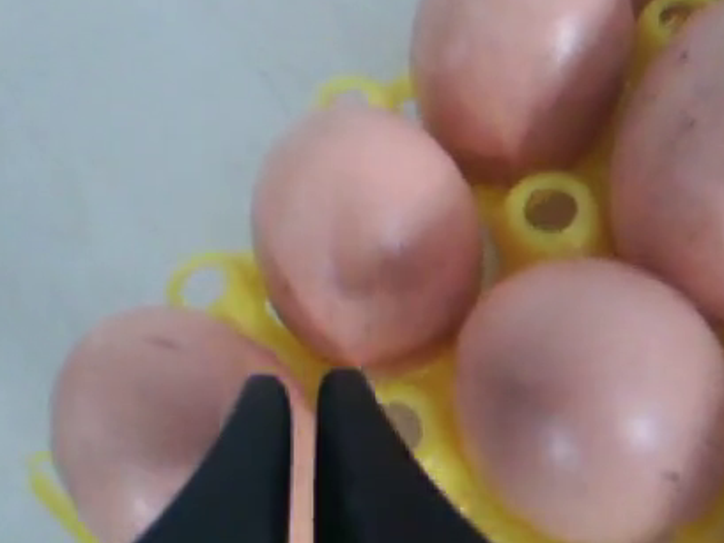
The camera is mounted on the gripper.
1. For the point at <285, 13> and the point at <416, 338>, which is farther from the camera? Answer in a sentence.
Comparing how far the point at <285, 13> and the point at <416, 338> are from the camera, the farther is the point at <285, 13>.
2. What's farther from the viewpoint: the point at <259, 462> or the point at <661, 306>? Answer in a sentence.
From the camera's viewpoint, the farther of the point at <259, 462> and the point at <661, 306> is the point at <661, 306>.
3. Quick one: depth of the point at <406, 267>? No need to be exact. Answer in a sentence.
Relative to the camera, the point at <406, 267> sits at a depth of 15 cm.
